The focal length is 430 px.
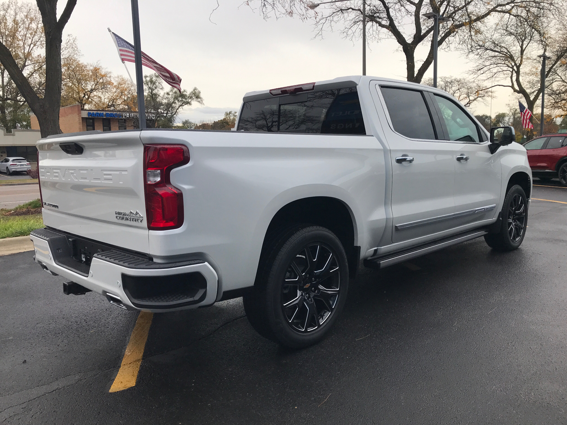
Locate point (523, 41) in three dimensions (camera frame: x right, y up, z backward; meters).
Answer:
(16.19, 11.55, -29.16)

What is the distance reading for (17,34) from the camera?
3694 cm

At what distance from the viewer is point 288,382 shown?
268 cm

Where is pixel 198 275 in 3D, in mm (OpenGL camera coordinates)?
(-465, -345, -2365)

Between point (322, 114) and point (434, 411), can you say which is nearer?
point (434, 411)

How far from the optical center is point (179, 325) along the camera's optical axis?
3.55m

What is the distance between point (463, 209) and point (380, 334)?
6.08 ft

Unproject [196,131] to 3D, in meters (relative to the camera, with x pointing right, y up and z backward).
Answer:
(-0.48, 0.45, -2.39)

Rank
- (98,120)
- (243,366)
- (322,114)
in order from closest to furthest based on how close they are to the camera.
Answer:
(243,366) < (322,114) < (98,120)

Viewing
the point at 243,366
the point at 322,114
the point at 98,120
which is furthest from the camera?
the point at 98,120

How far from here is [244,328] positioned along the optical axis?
348 cm

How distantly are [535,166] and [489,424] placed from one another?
1442cm

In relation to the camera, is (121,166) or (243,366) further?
(243,366)

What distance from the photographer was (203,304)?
2406 millimetres

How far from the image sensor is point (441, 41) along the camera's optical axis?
68.9 feet

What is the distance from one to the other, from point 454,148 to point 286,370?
9.10 ft

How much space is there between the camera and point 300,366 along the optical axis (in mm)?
2879

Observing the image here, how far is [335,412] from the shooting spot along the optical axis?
2.38 meters

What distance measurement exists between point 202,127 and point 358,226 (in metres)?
3.97

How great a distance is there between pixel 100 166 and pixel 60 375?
4.52 ft

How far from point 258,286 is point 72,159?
4.92ft

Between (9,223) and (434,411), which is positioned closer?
(434,411)

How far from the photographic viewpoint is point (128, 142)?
2.39m
